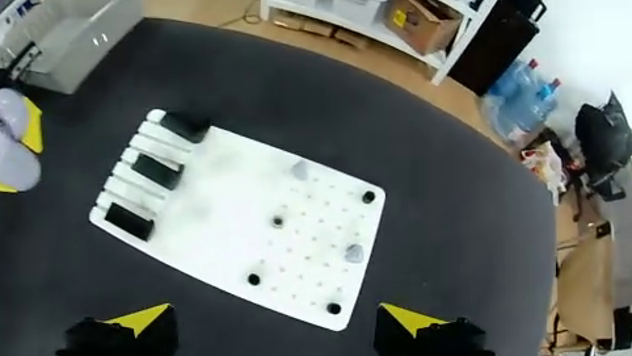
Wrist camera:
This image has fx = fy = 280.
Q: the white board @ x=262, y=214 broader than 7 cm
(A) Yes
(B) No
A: (A) Yes
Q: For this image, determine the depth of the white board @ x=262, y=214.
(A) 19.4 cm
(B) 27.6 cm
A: (B) 27.6 cm
